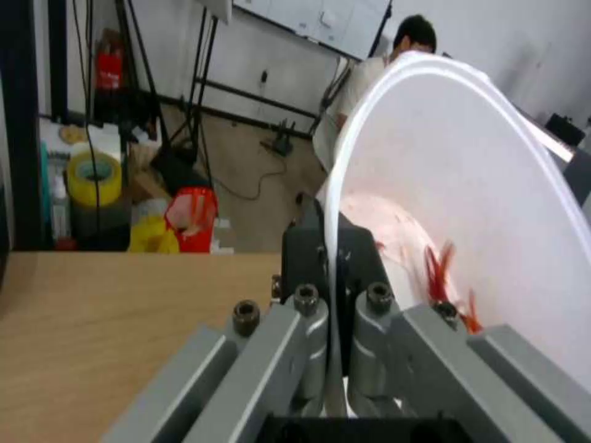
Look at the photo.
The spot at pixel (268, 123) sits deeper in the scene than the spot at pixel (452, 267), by 293.4 centimeters.
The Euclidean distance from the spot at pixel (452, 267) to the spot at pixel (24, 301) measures 58.7 centimeters.
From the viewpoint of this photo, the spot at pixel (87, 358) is 44.5 centimeters away.
